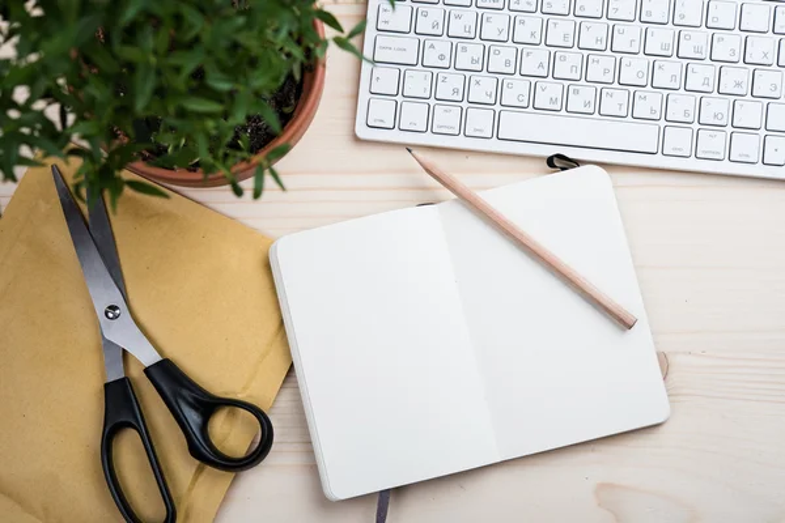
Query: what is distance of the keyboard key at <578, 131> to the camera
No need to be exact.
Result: 66 cm.
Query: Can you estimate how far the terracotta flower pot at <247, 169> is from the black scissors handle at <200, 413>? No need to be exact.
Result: 14 cm.
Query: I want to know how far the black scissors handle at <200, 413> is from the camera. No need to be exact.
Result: 65 cm.
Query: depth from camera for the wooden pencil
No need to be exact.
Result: 65 cm.
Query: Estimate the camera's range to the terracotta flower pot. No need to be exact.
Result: 62 cm.
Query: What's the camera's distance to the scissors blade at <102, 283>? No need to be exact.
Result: 65 cm.
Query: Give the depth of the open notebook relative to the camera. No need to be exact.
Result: 66 cm.
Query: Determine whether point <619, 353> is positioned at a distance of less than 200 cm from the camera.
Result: Yes.
